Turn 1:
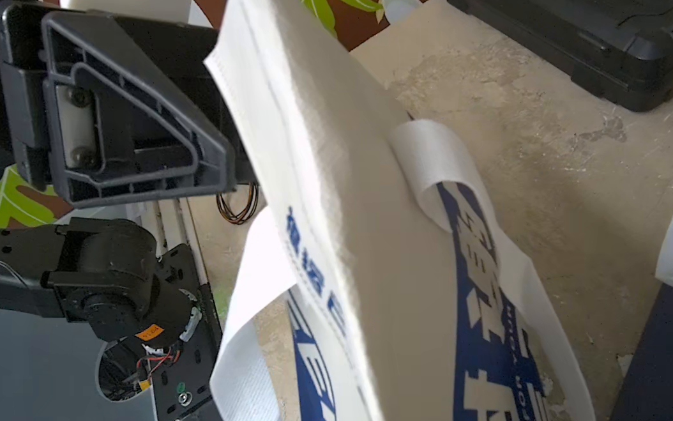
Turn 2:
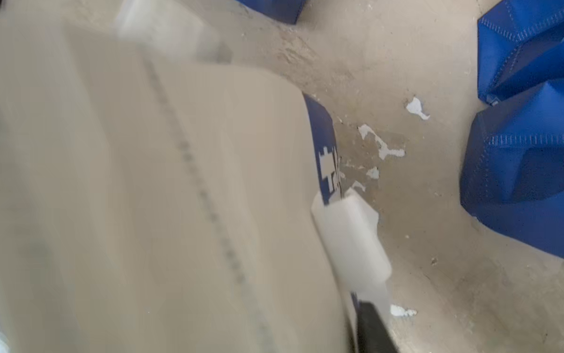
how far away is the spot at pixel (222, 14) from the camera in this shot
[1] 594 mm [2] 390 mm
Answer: 2
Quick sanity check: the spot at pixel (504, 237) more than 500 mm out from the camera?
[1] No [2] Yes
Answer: 1
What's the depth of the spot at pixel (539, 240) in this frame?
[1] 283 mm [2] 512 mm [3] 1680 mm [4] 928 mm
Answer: 1
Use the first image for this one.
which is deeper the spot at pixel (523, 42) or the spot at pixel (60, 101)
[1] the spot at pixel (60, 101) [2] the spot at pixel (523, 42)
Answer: 2
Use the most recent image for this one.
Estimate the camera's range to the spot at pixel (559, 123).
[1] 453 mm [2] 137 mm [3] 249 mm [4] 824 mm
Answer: 3
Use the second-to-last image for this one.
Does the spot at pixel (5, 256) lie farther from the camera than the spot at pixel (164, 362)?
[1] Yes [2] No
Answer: 2
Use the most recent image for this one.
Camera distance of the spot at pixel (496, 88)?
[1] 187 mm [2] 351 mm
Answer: 2
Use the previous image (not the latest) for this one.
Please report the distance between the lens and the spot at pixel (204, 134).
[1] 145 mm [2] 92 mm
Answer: 1
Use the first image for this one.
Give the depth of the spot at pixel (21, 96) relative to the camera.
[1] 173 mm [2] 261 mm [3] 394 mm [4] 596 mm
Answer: 1
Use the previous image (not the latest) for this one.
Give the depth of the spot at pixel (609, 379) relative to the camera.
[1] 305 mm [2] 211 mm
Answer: 1
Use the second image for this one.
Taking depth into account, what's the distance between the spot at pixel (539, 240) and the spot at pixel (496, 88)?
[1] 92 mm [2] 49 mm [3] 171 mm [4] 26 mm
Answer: 3
